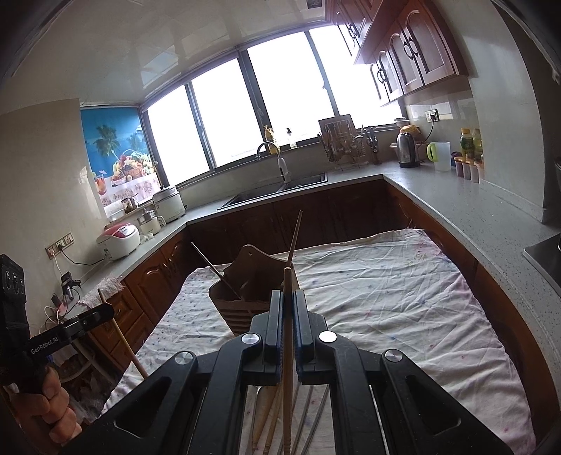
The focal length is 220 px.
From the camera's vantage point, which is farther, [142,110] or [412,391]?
[142,110]

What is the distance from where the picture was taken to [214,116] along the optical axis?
188.0 centimetres

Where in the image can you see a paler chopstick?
(287, 350)

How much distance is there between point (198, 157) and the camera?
6.726 feet

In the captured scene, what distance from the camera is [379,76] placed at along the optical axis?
3.769ft

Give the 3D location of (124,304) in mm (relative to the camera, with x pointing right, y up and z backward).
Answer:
(-803, -326, -827)

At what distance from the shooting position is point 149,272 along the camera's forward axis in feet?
3.430

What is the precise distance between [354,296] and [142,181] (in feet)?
7.301

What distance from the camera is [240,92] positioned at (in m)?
1.754

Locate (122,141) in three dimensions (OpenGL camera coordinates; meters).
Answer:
(-1.610, 0.973, -1.517)

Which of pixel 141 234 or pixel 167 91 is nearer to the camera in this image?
pixel 141 234

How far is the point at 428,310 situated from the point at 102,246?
5.365 feet

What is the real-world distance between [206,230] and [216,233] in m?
0.084

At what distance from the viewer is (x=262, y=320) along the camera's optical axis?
0.307 ft

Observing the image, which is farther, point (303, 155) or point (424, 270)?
point (303, 155)

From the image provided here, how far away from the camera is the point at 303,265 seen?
569 mm

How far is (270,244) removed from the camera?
1419mm

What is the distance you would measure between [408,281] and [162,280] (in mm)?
1242
